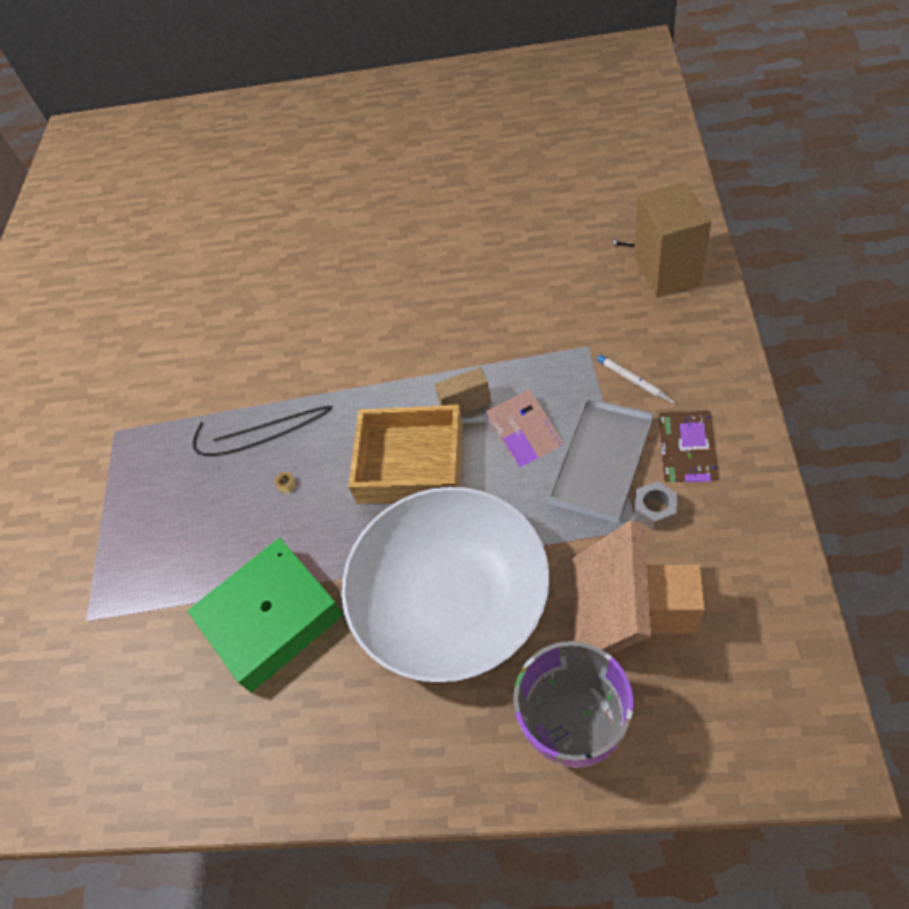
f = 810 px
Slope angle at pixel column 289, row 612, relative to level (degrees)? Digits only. 0
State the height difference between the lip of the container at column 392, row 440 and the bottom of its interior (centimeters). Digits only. 3.0
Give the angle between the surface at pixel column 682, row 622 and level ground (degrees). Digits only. 90
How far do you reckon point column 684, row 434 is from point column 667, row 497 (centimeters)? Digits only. 9.0
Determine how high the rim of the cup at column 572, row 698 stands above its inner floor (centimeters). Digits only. 7.0
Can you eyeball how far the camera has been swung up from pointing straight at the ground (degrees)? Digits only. 33
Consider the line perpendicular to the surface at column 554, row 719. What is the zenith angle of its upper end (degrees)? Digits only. 0
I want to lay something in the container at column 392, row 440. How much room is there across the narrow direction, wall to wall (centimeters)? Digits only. 8.6
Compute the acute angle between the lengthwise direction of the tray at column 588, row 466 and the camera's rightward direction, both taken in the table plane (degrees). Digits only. 68
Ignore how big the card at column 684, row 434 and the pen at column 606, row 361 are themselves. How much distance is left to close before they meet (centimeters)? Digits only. 0.9
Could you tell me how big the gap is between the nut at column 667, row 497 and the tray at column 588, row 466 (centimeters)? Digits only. 0.8
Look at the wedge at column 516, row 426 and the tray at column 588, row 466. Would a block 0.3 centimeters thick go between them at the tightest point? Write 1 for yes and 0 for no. 1
